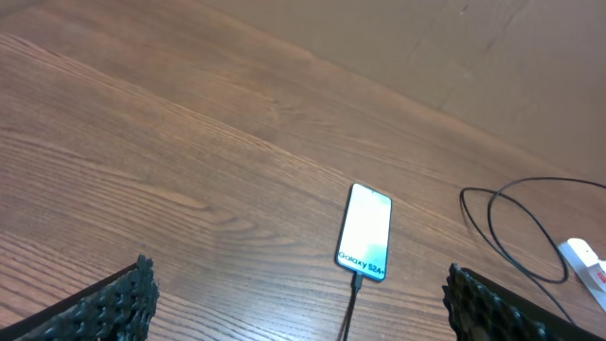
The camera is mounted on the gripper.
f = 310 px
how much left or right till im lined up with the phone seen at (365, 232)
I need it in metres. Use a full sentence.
In the left-right direction, the phone seen at (365, 232) is displaced from the claw by 0.094 meters right.
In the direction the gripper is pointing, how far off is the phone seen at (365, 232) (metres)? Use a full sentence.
Projected onto the approach axis, the distance from the fingertips to the phone seen at (365, 232) comes to 0.311 meters.
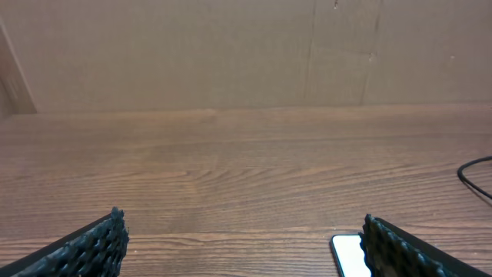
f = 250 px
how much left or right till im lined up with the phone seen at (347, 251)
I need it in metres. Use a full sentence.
In the left-right direction, the phone seen at (347, 251) is displaced from the claw by 0.109 meters right.
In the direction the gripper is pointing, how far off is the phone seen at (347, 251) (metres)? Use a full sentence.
Projected onto the approach axis, the distance from the fingertips to the phone seen at (347, 251) comes to 0.116 meters.
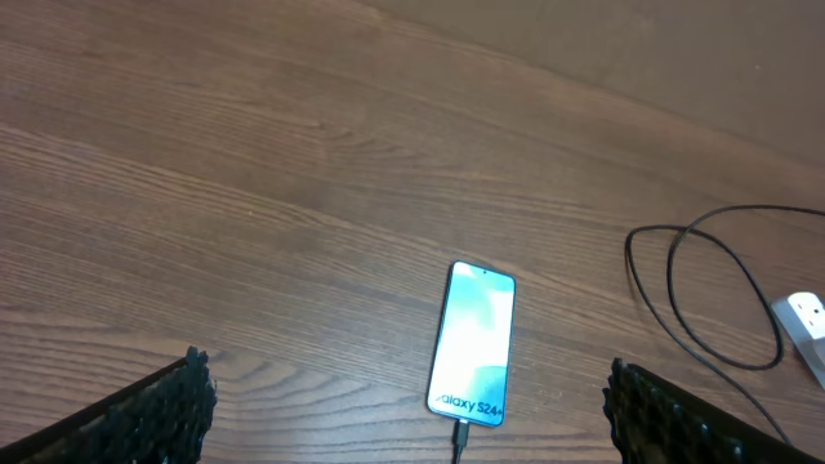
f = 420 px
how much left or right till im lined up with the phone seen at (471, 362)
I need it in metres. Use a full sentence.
In the left-right direction, the phone seen at (471, 362) is displaced from the claw by 0.057 meters right.
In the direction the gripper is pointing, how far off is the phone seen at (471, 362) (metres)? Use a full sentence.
Projected onto the approach axis, the distance from the fingertips to the phone seen at (471, 362) comes to 0.242 meters.
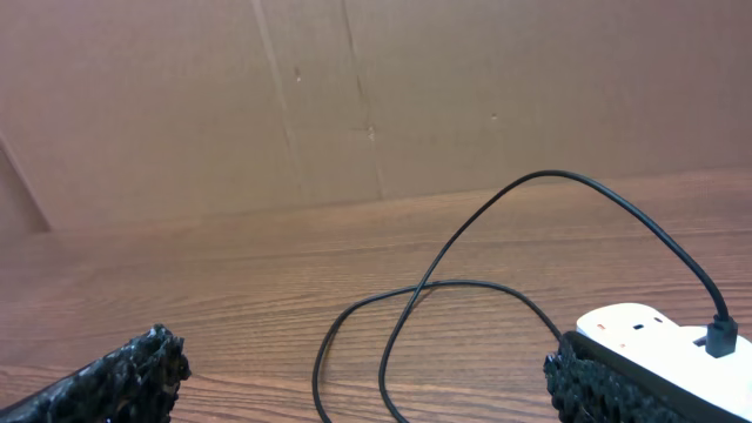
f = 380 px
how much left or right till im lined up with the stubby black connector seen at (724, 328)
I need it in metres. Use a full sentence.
In the left-right direction, the stubby black connector seen at (724, 328) is displaced from the claw by 0.204 meters right.
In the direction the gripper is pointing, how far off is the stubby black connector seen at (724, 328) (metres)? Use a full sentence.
Projected onto the approach axis, the distance from the fingertips to the stubby black connector seen at (724, 328) comes to 0.101 meters.
